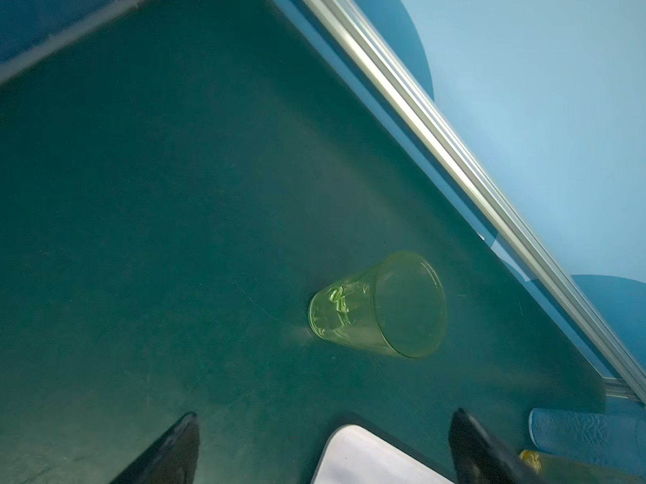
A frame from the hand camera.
<question>Where along the depth axis is the surface at 54,114, counting from the camera? Tell me briefly.</question>
<answer>Looks like 24.8 cm.</answer>
<question>Check if the surface at 492,383 is closer to camera than the surface at 93,443.</question>
<answer>no</answer>
<question>From this vantage point, how far off is the surface at 558,259? Answer in a sentence.</question>
<answer>I'd say 49.7 cm.</answer>
<question>Which sits in front relative to the camera, the surface at 578,215 or the surface at 464,30? Answer in a sentence.</question>
<answer>The surface at 464,30 is nearer the lens.</answer>
<question>Estimate the camera's range to the surface at 440,139. Answer in a sentence.</question>
<answer>It's 39.5 cm away.</answer>
<question>In three-dimensional space, how far apart are the surface at 578,215 and the surface at 464,30? Tell me briefly.</question>
<answer>Estimated: 32.2 cm.</answer>
<question>If I drew a straight line from the surface at 93,443 to the surface at 54,114, how long would it be? Tell me briefly.</question>
<answer>Roughly 26.5 cm in a straight line.</answer>
